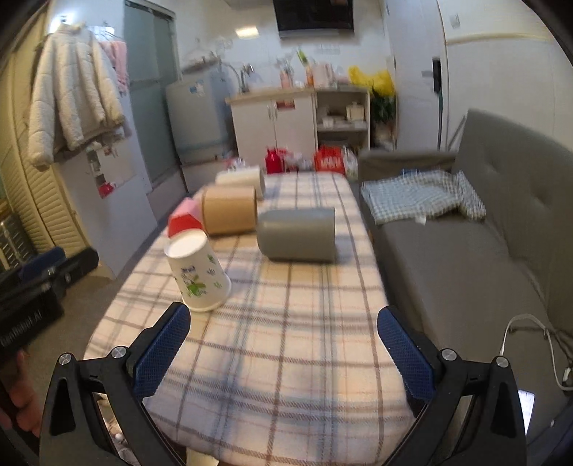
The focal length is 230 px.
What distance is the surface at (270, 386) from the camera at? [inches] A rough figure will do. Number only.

7

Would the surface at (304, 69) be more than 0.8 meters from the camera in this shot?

Yes

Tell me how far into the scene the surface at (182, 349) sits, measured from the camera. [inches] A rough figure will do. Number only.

8

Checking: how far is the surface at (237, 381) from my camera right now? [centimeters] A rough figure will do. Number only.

18

